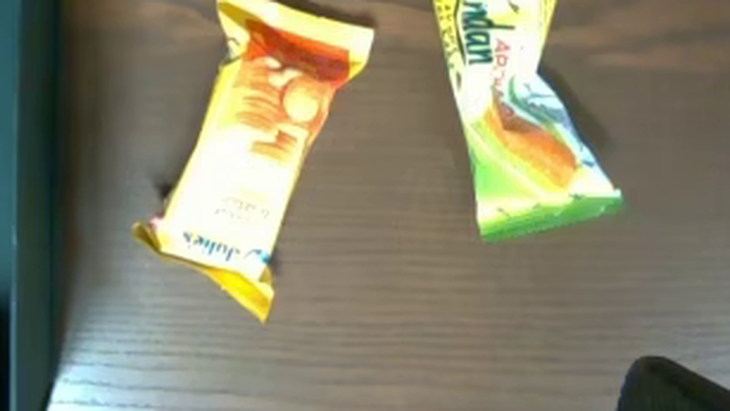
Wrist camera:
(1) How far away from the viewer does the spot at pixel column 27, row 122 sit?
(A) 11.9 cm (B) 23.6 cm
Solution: (B)
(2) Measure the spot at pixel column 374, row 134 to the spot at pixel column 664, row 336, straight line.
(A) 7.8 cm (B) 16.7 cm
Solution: (B)
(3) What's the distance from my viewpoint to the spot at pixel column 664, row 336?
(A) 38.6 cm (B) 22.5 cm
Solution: (A)
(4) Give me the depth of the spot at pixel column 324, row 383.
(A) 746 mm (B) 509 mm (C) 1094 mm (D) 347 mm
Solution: (D)
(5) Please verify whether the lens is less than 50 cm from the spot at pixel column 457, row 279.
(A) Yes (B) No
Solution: (A)
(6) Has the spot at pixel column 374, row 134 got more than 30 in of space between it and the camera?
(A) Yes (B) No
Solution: (B)
